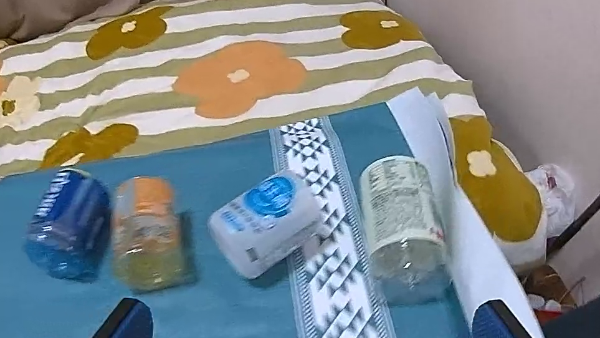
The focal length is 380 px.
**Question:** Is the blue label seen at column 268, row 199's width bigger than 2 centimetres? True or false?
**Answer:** True.

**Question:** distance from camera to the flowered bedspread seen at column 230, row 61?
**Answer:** Approximately 83.4 centimetres.

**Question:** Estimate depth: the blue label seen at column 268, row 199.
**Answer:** Its depth is about 28.4 centimetres.

